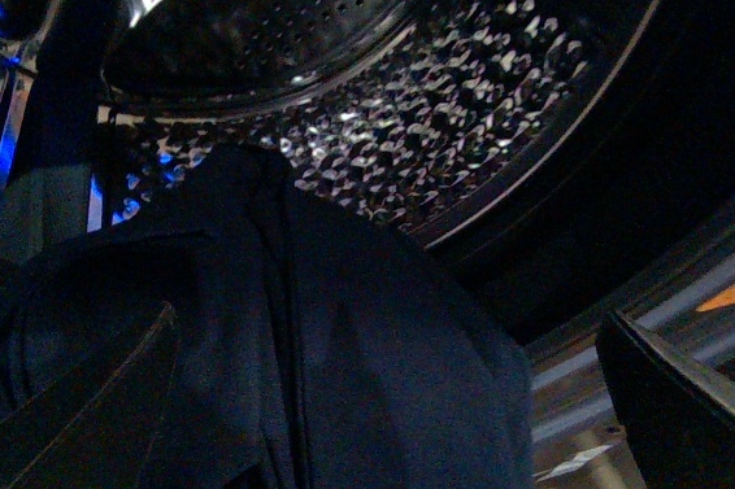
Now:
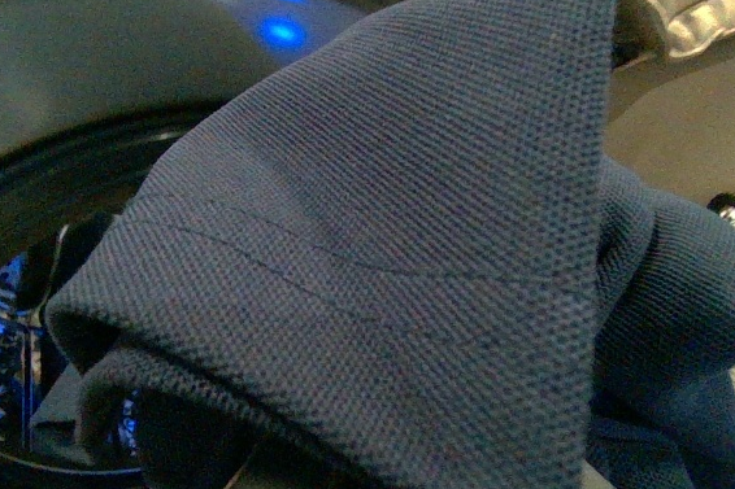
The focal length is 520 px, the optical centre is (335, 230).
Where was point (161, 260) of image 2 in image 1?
moved
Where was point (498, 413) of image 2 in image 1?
on the gripper
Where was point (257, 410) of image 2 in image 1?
moved
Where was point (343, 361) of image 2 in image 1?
moved
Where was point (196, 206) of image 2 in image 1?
moved
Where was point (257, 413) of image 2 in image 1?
moved
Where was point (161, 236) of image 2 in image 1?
moved
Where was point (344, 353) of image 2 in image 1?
moved
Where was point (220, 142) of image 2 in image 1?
moved
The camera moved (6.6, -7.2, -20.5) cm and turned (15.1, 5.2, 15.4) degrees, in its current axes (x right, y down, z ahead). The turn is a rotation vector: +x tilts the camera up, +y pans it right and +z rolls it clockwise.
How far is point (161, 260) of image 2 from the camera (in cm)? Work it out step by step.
In image 1: it moved, so can't triangulate
Depth by eye: about 6.7 cm
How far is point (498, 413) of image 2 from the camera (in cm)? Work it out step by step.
In image 1: it moves with the camera, so can't triangulate
Depth by eye: about 5.5 cm
